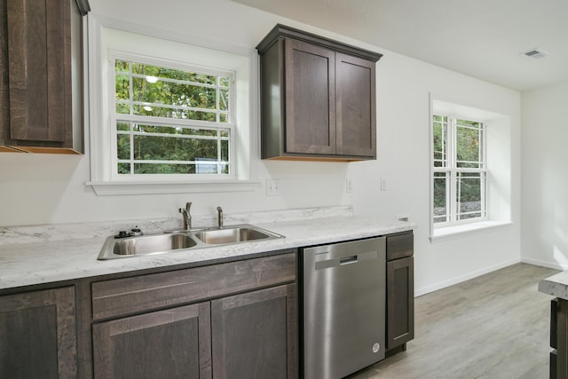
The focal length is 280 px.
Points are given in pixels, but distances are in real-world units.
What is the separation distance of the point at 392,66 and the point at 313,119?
4.86ft

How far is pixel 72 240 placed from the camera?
1597mm

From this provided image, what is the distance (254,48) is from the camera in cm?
219

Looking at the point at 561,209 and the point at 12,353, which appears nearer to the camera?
the point at 12,353

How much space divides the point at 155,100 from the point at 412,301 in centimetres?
238

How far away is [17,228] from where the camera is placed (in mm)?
1518

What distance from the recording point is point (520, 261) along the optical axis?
4363 mm

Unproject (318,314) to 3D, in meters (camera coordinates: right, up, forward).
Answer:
(0.20, -0.72, 1.64)

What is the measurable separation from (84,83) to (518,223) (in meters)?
5.58

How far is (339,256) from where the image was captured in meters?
1.70

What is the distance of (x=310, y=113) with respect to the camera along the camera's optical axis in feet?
6.64

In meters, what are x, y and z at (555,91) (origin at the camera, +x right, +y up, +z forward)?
(3.75, 1.35, 3.93)

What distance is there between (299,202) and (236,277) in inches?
43.1

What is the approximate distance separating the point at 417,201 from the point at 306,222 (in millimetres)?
1586

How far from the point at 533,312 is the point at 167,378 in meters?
3.26

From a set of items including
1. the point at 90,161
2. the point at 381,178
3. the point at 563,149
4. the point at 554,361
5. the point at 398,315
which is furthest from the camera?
the point at 563,149

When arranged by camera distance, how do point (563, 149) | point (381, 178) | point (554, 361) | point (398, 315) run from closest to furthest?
1. point (554, 361)
2. point (398, 315)
3. point (381, 178)
4. point (563, 149)

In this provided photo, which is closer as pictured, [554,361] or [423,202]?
[554,361]

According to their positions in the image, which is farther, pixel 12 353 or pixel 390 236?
pixel 390 236

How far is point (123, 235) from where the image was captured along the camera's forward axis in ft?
5.46

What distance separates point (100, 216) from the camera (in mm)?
1726

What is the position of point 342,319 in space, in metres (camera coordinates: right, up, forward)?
(0.35, -0.79, 1.72)

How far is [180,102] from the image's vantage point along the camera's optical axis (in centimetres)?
216
